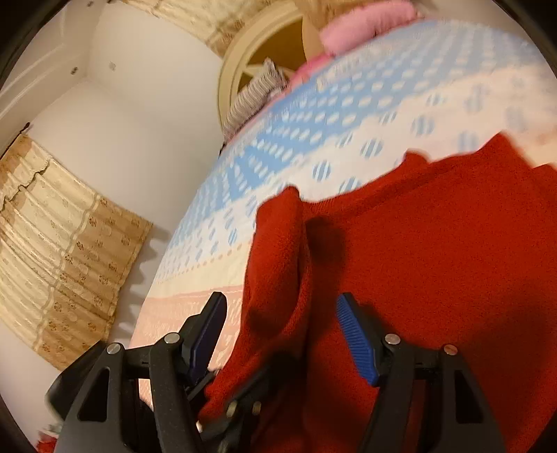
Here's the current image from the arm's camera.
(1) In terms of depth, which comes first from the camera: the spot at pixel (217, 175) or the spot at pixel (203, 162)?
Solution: the spot at pixel (217, 175)
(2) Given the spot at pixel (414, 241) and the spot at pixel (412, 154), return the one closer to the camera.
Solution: the spot at pixel (414, 241)
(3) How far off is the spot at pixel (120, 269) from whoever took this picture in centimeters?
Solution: 132.2 cm
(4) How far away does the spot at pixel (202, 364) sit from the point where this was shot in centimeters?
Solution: 6.8 cm
